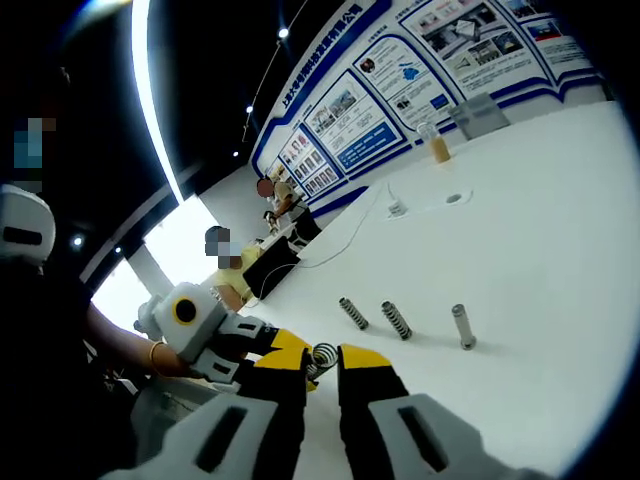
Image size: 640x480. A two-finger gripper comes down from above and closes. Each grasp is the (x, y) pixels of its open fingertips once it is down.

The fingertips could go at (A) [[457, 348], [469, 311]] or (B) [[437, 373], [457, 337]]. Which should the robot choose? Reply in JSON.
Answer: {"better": "A", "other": "finger_hits_object"}

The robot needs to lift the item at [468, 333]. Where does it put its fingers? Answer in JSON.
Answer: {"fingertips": [[448, 336], [480, 321]]}

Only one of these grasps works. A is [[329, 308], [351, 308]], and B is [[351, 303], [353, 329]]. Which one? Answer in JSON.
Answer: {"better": "B", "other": "misses"}

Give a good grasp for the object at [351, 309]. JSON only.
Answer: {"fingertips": [[340, 315], [369, 313]]}

